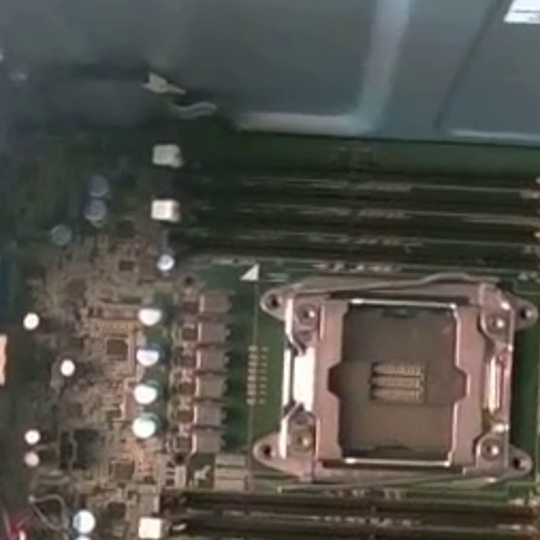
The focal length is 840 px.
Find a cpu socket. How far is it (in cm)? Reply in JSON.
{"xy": [398, 366], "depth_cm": 31.4}
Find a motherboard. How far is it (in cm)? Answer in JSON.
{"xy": [351, 398], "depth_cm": 31.3}
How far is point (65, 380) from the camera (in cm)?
31.7
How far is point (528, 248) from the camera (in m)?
0.314
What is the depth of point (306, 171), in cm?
31.7
